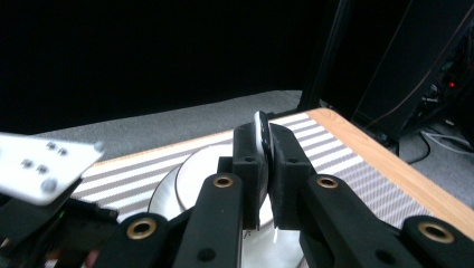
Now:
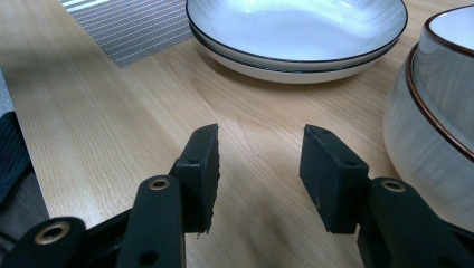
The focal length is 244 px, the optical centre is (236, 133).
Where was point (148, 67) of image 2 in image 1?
out of view
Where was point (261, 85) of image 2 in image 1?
out of view
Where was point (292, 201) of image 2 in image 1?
out of view
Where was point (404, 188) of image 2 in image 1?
on the gripper
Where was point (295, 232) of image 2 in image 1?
out of view
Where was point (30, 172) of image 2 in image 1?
out of view
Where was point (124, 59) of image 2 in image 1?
out of view
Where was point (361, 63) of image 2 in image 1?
out of view
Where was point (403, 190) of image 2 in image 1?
on the gripper
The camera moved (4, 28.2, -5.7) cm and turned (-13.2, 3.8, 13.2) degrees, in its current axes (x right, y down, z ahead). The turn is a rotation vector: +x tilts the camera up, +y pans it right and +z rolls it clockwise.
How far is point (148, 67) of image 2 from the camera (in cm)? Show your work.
Match in image 1: out of view, so can't triangulate
Depth ≈ 21.8 cm
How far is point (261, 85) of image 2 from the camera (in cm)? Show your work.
Match in image 1: out of view, so can't triangulate
Depth ≈ 19.8 cm
